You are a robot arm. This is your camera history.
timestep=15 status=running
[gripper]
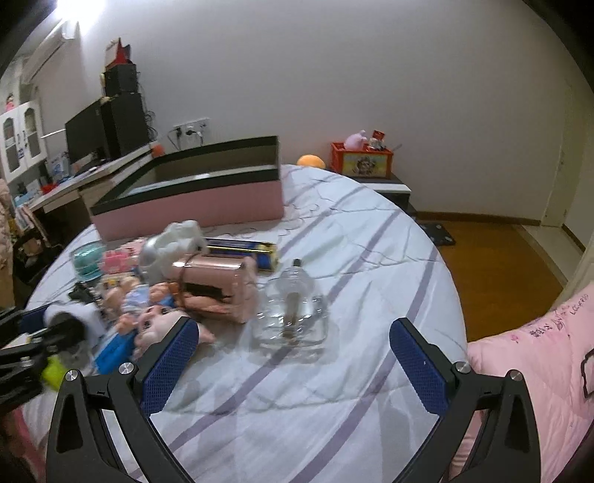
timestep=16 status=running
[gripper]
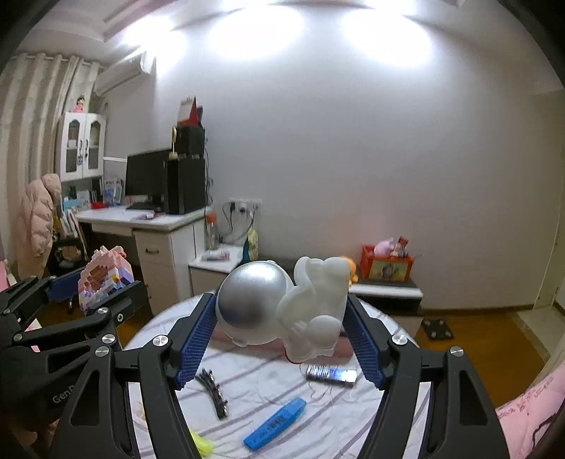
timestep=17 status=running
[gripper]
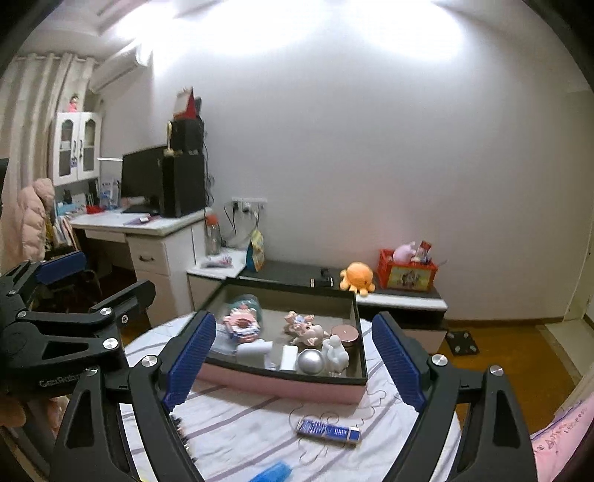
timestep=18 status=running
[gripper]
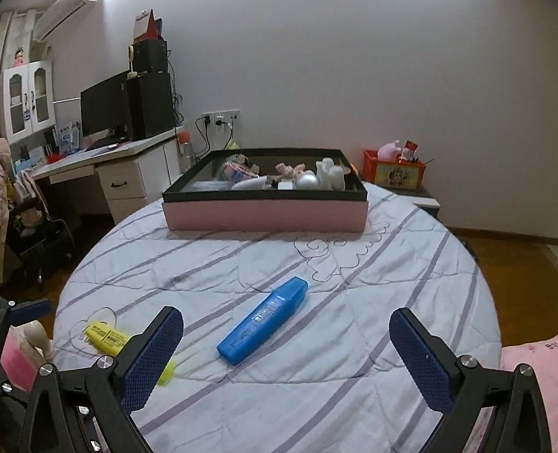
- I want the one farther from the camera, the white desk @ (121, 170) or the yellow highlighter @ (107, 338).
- the white desk
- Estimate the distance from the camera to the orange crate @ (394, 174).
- 47.2in
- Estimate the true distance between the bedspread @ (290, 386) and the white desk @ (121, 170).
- 48.1in
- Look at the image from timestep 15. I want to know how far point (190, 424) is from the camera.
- 3.6in
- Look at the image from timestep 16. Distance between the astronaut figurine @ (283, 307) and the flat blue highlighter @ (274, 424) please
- 9.1in
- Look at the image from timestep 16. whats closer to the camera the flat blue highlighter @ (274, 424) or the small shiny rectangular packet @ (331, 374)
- the flat blue highlighter
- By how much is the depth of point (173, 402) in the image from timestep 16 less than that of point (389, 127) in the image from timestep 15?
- 44.4in
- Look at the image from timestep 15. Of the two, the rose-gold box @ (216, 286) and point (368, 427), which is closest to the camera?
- point (368, 427)
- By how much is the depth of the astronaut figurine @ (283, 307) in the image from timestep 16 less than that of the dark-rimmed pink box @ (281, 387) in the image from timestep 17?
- 7.1in
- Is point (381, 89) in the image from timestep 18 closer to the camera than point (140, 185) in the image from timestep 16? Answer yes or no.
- yes
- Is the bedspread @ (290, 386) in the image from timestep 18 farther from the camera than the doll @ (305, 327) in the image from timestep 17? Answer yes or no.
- no
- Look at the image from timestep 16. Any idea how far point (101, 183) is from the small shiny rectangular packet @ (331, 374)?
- 102.6in
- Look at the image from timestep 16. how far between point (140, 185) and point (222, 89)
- 38.5in
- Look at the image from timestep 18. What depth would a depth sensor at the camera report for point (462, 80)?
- 39.8in
